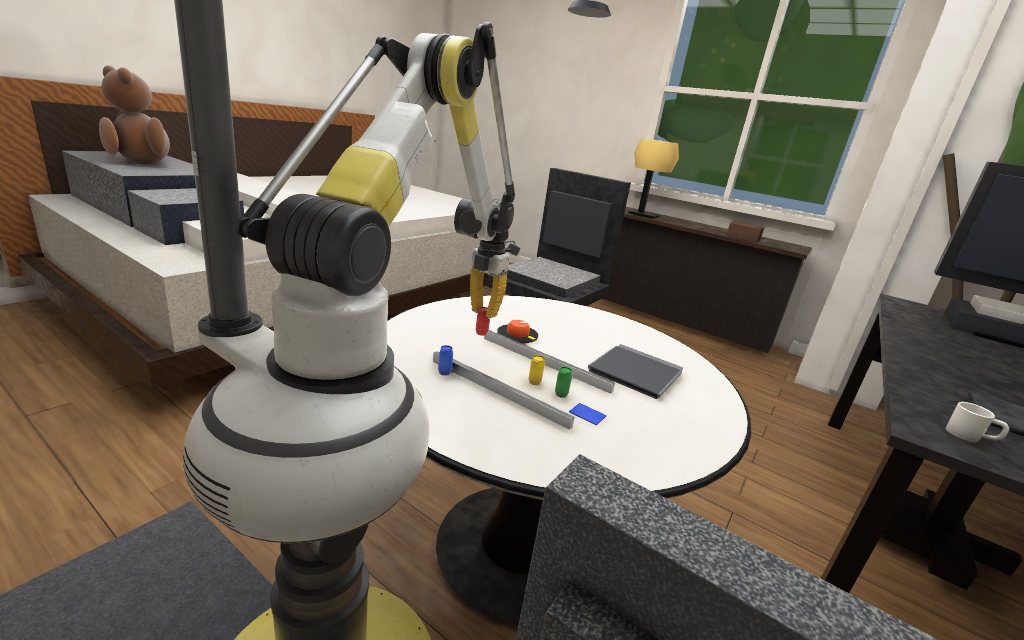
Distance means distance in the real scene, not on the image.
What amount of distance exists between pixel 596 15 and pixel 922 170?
189.0 cm

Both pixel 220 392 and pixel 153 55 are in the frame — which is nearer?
pixel 220 392

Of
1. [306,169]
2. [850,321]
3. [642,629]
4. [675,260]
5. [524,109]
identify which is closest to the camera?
[642,629]

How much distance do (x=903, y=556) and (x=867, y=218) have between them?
5.851 ft

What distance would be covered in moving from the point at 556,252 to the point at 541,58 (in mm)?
2287

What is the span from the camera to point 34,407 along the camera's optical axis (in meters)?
1.997

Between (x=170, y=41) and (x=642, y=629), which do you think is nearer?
(x=642, y=629)

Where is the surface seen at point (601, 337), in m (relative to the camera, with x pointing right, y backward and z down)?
(0.292, -1.589, 0.057)

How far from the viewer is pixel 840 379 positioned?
297.5 cm

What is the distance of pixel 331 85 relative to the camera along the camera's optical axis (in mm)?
3960

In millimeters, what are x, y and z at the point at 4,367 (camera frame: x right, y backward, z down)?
(-2312, -2219, 216)

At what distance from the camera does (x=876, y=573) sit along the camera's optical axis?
5.774 feet

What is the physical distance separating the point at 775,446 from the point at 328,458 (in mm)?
2444

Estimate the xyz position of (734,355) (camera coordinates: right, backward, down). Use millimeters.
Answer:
(1572, -3440, 251)

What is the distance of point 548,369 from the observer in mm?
1336

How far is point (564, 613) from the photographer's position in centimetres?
50.2

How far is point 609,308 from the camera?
4.011 metres

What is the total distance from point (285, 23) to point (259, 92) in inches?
20.94

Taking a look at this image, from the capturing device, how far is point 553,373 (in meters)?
1.318

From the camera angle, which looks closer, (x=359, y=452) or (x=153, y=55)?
(x=359, y=452)

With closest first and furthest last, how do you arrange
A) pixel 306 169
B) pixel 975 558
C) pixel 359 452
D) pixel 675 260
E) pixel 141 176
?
1. pixel 359 452
2. pixel 975 558
3. pixel 141 176
4. pixel 675 260
5. pixel 306 169

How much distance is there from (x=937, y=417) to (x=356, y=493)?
1.478 meters

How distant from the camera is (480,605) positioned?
1428 millimetres
